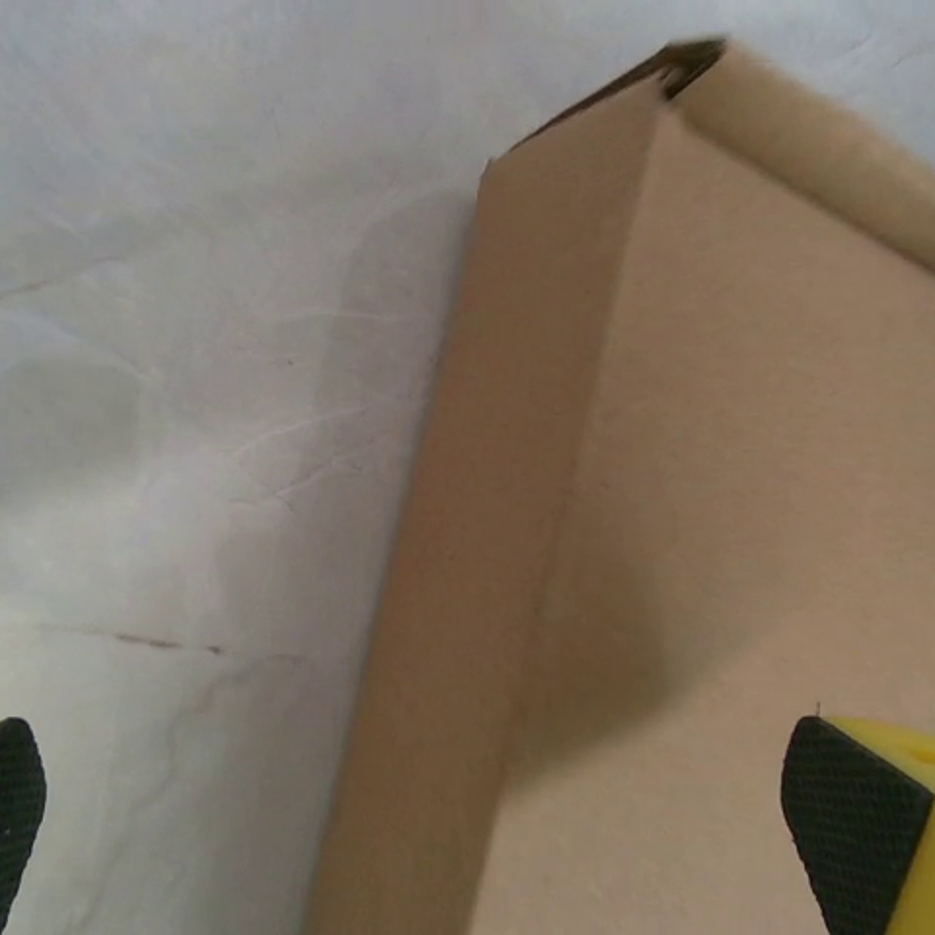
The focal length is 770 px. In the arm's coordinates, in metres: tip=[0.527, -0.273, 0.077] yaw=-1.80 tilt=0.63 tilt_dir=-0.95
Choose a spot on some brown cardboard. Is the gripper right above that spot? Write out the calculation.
Brown cardboard: at (729, 458)
Going straight down, the gripper lands at: (293, 671)
Offset right in the picture ≈ 0.043 m
Offset up in the picture ≈ 0.037 m
Picture right, in the arm's axes = (cos(yaw), sin(yaw)) = (cos(-1.80), sin(-1.80)) = (-0.227, -0.974)
Picture up, in the arm's axes = (-sin(yaw), cos(yaw)) = (0.974, -0.227)
Move = offset right × picture right + offset up × picture up = 0.043 × (-0.227, -0.974) + 0.037 × (0.974, -0.227) = (0.026, -0.050) m
Target = tip + move = (0.527, -0.273) + (0.026, -0.050) = (0.553, -0.323) m
Distance to move = √(0.026² + (-0.050)²) = 0.056 m
Lined up (within 0.02 m)? 0.056 ≥ 0.02, so no
